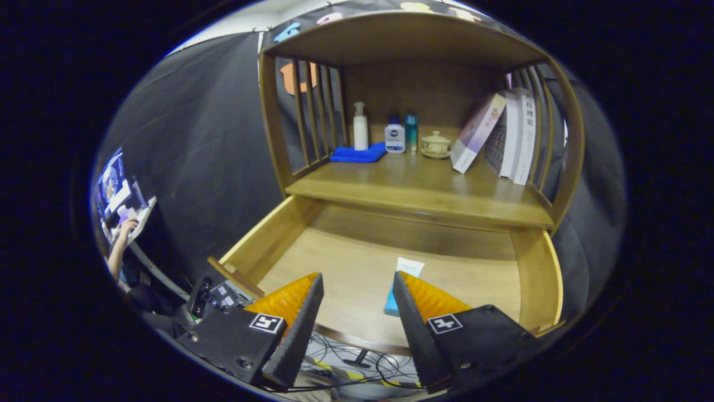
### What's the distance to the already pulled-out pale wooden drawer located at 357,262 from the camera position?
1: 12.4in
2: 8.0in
1

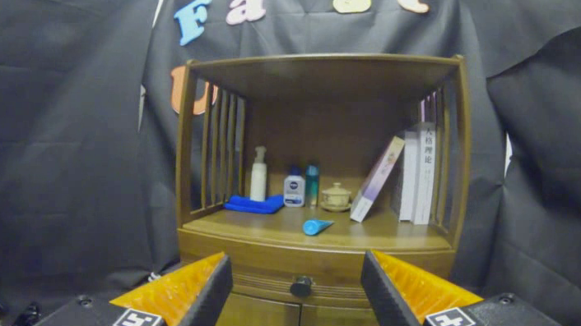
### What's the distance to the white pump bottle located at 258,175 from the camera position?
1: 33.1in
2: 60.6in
1

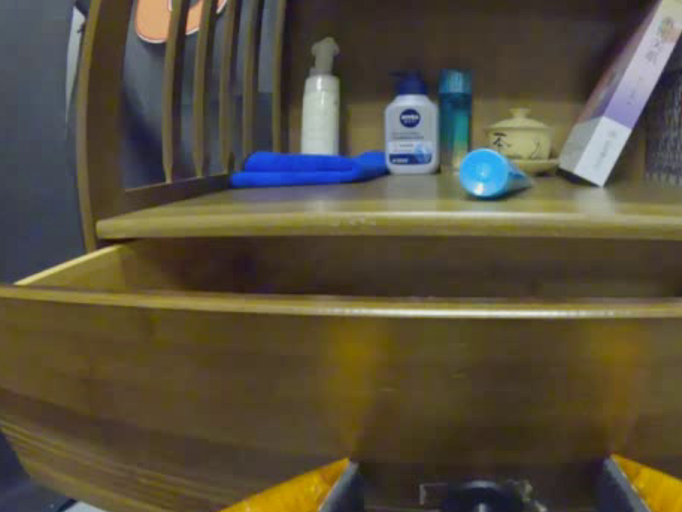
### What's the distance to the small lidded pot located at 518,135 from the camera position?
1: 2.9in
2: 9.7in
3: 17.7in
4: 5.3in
3

